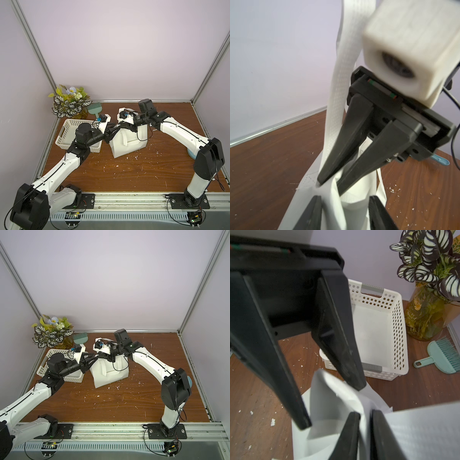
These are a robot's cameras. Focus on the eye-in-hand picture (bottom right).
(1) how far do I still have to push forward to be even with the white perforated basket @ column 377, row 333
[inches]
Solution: 14.7 in.
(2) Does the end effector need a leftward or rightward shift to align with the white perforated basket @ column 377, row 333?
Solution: Right.
